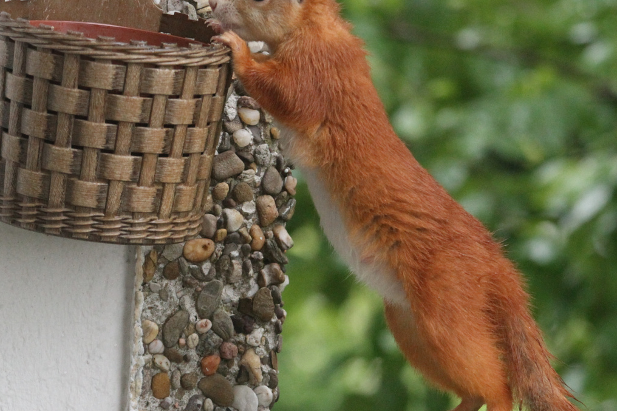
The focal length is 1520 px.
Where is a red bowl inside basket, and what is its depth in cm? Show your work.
Location: (116, 33)
Endpoints: (30, 22), (209, 45)
Apparent size = sqrt((209 - 30)**2 + (45 - 22)**2) = 180 px
Actual size ~ 9.4 cm
Depth = focal length * actual size / apparent size = 1520 * 9.4 / 180 = 79.4 cm
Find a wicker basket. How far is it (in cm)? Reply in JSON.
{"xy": [98, 107], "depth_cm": 71.5}
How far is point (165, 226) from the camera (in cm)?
74.7
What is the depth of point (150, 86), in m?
0.716
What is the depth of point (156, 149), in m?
0.728
